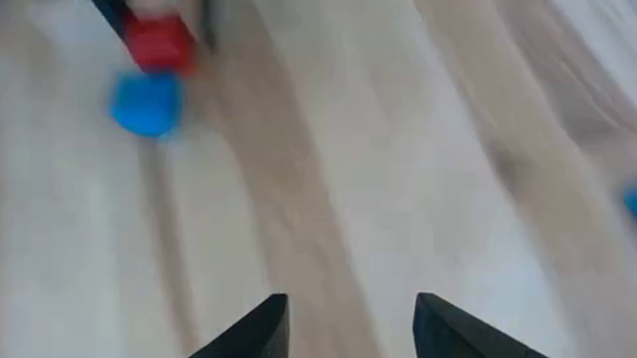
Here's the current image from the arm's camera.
1. Can you estimate how wide the blue block at pixel x=146, y=106 actually is in cm? Round it. Just the number.
4
